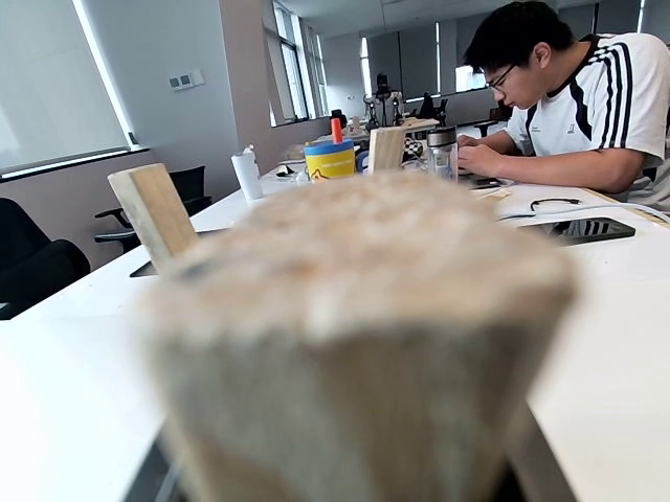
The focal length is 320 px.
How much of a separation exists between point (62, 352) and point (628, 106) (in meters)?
1.143

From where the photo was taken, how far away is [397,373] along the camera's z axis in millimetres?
50

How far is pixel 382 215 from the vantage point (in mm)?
71

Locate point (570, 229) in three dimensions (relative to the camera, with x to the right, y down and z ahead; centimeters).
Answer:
(38.7, -6.2, 53.8)

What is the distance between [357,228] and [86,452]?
14.77 inches

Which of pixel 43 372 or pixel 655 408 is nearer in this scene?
pixel 655 408

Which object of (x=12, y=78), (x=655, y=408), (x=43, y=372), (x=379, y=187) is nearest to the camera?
(x=379, y=187)

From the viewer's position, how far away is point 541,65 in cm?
79.0

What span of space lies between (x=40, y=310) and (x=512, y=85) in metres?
1.182

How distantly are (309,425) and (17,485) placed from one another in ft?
1.280

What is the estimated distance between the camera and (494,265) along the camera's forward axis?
0.056m

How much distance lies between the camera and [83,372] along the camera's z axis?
0.402m

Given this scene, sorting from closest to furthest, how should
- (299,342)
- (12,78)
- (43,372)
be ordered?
1. (299,342)
2. (43,372)
3. (12,78)

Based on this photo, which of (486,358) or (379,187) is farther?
(379,187)

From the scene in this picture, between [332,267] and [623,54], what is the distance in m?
0.997

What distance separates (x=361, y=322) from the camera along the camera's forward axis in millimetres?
48

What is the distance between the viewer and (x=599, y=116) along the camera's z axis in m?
0.730

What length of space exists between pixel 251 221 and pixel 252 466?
5.0 cm

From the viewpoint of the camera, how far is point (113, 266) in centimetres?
75.6

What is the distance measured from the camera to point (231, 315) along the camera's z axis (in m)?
0.049

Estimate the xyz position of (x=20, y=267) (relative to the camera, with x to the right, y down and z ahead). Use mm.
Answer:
(-1149, 5, 1128)

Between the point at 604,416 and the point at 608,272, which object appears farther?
the point at 608,272

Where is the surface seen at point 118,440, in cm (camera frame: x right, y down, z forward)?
(-20.9, 16.5, 29.8)
